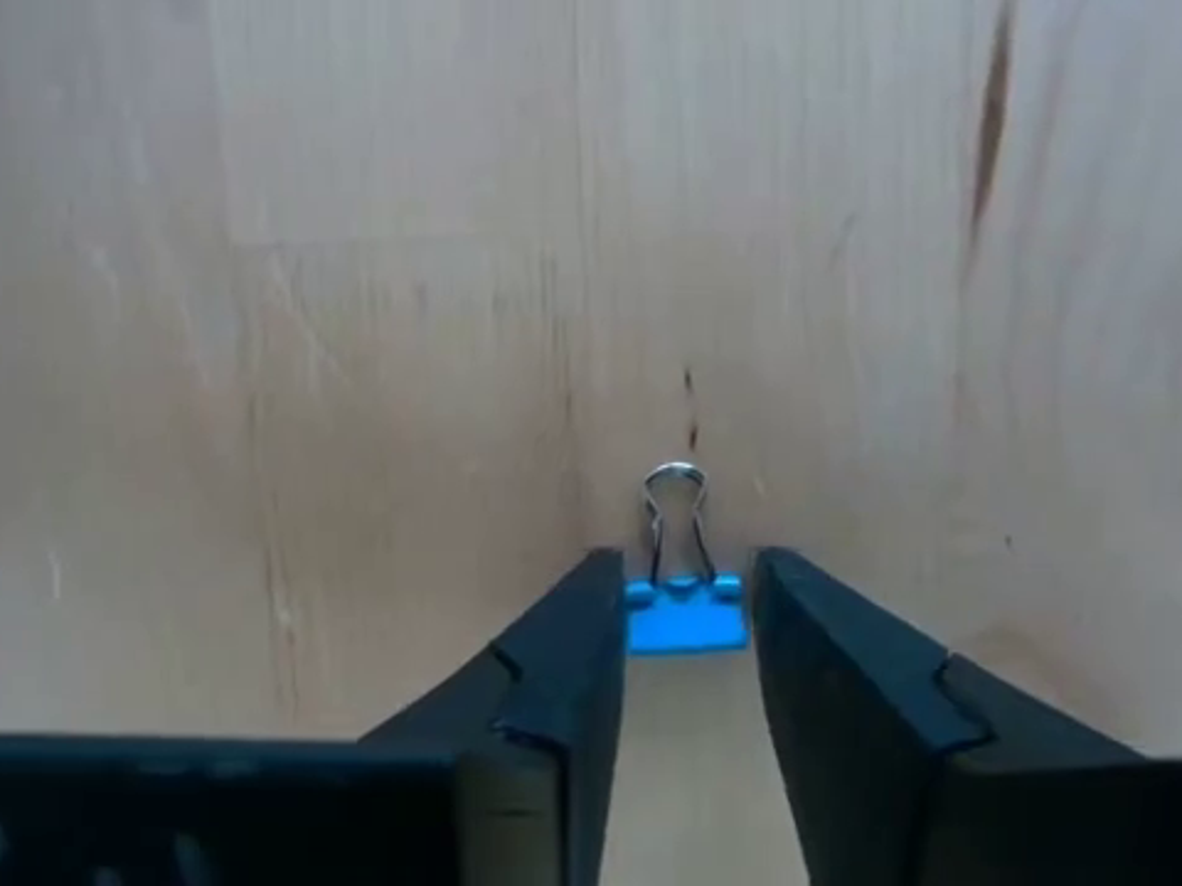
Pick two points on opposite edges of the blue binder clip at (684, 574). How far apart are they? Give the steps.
Physical span ≈ 2.4 cm
Endpoints: (679, 463), (688, 652)
Span in the image = √((688 - 679)² + (652 - 463)²) = 189 px
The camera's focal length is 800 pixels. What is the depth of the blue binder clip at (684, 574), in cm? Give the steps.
Distance from the camera = focal length · physical span / span in the image = 800 · 2.4 / 189 = 10.2 cm
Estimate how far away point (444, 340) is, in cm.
9.8
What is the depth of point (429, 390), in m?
0.099
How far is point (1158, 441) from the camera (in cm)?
9.3
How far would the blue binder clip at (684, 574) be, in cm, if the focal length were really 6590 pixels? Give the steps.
Distance from the camera = focal length · physical span / span in the image = 6590 · 2.4 / 189 = 83.7 cm
